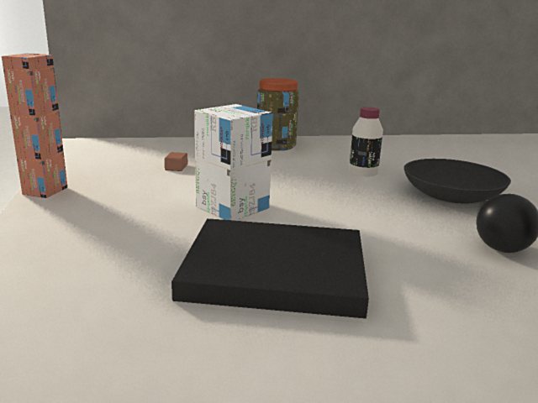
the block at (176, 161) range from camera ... 810mm
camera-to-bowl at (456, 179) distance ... 797mm
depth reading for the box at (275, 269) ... 485mm
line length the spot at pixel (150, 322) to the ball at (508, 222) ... 383mm
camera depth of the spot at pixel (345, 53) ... 1066mm
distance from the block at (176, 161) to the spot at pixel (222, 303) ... 396mm
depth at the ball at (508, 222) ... 548mm
